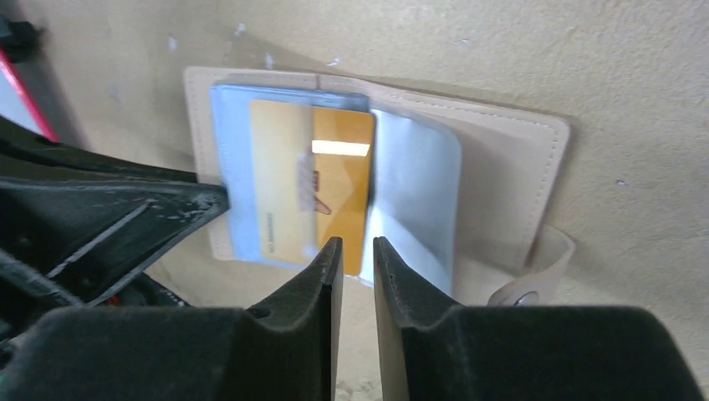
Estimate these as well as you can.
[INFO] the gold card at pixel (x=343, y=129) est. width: 25 mm
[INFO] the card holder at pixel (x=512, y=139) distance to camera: 131 mm
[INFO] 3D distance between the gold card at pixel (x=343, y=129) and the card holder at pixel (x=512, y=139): 66 mm
